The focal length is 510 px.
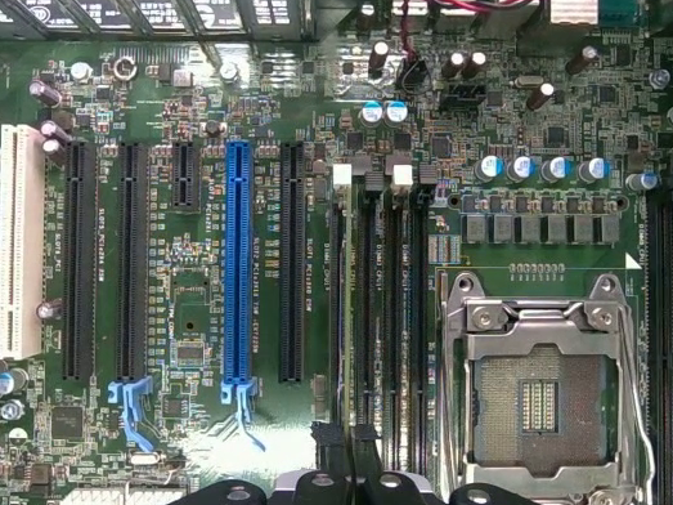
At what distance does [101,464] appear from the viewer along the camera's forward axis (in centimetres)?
19.5

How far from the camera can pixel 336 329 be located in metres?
0.199

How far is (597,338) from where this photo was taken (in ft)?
0.648

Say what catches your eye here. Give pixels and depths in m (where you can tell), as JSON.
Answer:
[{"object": "open processor socket", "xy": [539, 393], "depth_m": 0.200}, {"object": "ram", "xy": [348, 303]}]

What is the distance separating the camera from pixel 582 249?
0.671 ft

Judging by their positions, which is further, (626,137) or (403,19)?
(626,137)

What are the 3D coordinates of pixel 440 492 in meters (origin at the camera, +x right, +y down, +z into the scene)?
(0.041, 0.094, 0.198)

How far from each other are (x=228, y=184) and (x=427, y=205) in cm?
7.7

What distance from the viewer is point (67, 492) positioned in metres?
0.194

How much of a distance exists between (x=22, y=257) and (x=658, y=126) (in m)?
0.254

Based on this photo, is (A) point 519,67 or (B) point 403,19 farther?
(A) point 519,67

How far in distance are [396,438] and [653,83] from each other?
0.580 feet

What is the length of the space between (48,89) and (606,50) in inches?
8.76

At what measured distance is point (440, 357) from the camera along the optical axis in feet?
0.656

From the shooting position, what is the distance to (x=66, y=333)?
7.53 inches

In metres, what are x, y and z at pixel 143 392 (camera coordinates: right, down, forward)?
(-0.074, 0.054, 0.192)

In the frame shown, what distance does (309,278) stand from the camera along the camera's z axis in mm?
200
